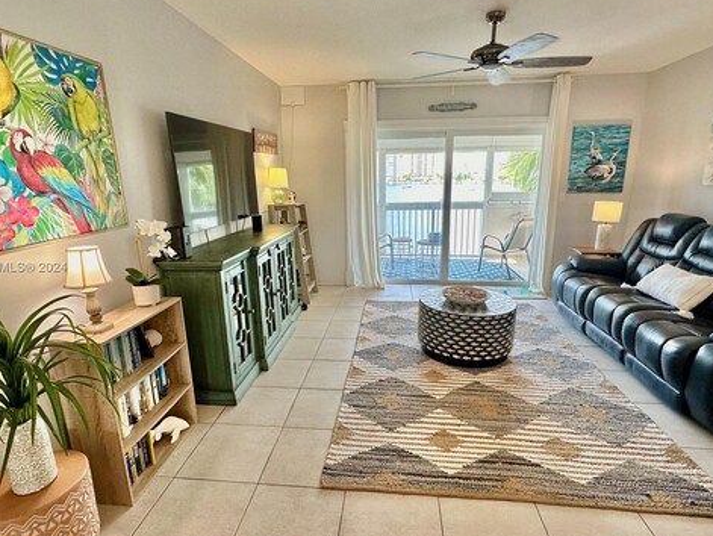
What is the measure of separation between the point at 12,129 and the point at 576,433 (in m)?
3.03

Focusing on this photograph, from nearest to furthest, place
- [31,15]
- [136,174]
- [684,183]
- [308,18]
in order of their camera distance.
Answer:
[31,15] < [136,174] < [308,18] < [684,183]

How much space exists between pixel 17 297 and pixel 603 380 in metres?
3.38

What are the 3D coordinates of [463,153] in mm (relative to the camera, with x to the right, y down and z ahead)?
(1343, -1424, 4712)

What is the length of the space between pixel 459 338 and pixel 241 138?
2.47m

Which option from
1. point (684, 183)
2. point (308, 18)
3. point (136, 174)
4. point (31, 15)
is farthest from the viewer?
point (684, 183)

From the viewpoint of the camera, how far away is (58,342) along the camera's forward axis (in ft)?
4.59

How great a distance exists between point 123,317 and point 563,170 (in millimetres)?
4630

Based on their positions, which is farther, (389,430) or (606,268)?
(606,268)

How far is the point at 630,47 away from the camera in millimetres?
3312

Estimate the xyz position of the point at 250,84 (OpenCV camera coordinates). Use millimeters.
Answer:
(-1039, -1806, 3718)

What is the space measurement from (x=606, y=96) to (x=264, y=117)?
383 cm

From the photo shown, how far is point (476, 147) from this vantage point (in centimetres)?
470

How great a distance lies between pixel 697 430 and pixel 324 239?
13.0 ft

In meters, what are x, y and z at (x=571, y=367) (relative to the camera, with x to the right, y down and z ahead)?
(1.64, 0.75, 2.87)

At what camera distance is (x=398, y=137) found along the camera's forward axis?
476 centimetres

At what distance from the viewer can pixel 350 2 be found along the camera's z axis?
238cm

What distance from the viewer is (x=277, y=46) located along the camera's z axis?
10.5 feet

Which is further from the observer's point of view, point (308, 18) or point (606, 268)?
point (606, 268)

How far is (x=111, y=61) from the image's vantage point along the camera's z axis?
77.6 inches

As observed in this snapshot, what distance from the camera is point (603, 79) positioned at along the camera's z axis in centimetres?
422

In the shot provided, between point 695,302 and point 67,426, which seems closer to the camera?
point 67,426

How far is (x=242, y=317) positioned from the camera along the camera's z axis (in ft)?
8.59
